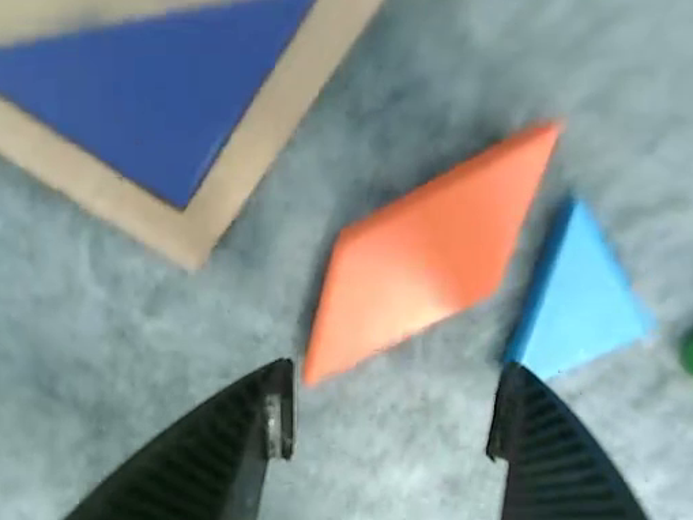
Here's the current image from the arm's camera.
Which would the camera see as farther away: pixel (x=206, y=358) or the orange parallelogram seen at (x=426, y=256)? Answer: pixel (x=206, y=358)
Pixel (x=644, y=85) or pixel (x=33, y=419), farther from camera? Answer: pixel (x=33, y=419)
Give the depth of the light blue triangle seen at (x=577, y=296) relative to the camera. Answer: 5.0 in
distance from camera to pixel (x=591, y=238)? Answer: 4.8 in
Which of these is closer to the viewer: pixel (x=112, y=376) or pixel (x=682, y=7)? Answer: pixel (x=682, y=7)
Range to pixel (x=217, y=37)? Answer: 4.2 in
